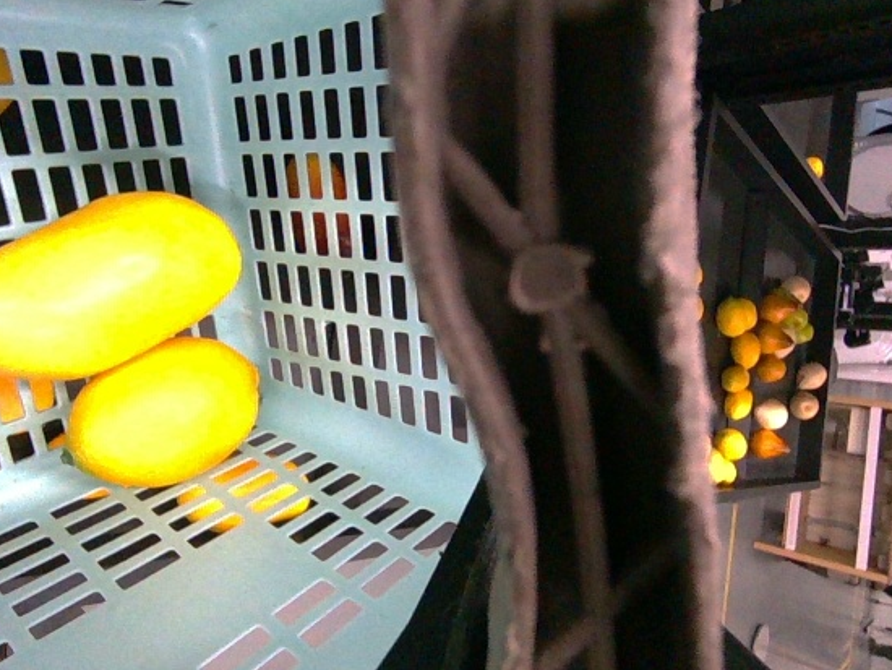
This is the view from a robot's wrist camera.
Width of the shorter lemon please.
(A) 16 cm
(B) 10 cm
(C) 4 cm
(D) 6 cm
D
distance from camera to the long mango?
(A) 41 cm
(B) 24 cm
B
